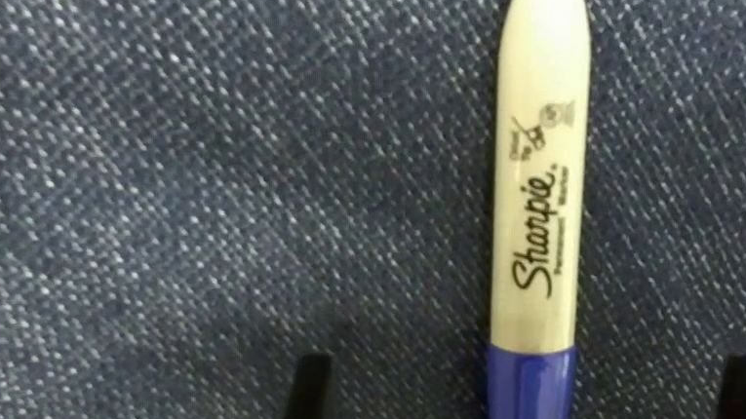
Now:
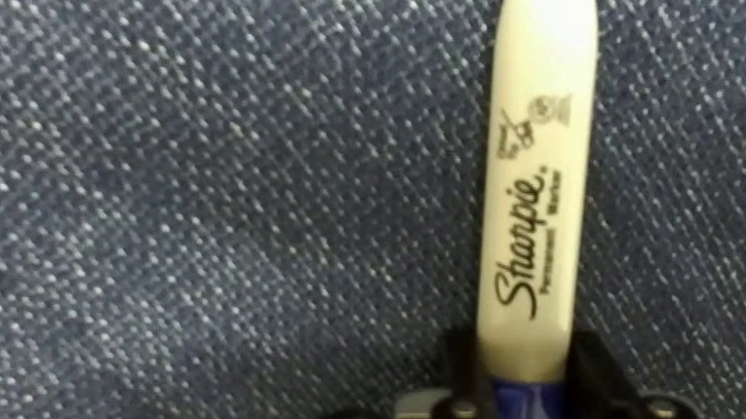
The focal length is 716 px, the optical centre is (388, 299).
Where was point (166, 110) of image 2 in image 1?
[194, 115]
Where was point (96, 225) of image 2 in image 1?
[132, 217]
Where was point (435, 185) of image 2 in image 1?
[435, 180]
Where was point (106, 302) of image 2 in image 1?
[142, 285]
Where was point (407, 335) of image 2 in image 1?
[410, 314]
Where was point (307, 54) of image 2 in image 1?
[320, 64]
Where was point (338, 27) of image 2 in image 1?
[348, 41]
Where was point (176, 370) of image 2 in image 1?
[204, 345]
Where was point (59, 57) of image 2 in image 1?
[99, 68]
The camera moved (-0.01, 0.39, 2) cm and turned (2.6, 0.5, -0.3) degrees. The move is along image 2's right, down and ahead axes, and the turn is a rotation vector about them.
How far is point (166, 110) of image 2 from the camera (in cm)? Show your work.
Same point in image 1: (194, 115)
Lens distortion: small
Corrected for the turn = (194, 115) rotated by (-2.6, -0.5, 0.3) degrees = (190, 148)
Disparity in y = 148 − 110 = 38 px
Pixels from centre = 148 − 299 = -151 px
Depth = (focal length × move down − pixels from centre × move ahead) ÷ disparity = (716 × 0.39 − (-151) × 2) ÷ 38 = (279.24 − (-302)) ÷ 38 = 581.24 ÷ 38 = 15.3 cm
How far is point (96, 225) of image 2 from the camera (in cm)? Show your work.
Same point in image 1: (132, 217)
Lens distortion: small
Corrected for the turn = (132, 217) rotated by (-2.6, -0.5, 0.3) degrees = (126, 248)
Disparity in x = 126 − 96 = 30 px
Pixels from centre = 126 − 388 = -262 px
Depth = (focal length × move right − pixels from centre × move ahead) ÷ disparity = (716 × (-0.01) − (-262) × 2) ÷ 30 = (-7.16 − (-524)) ÷ 30 = 516.84 ÷ 30 = 17.2 cm
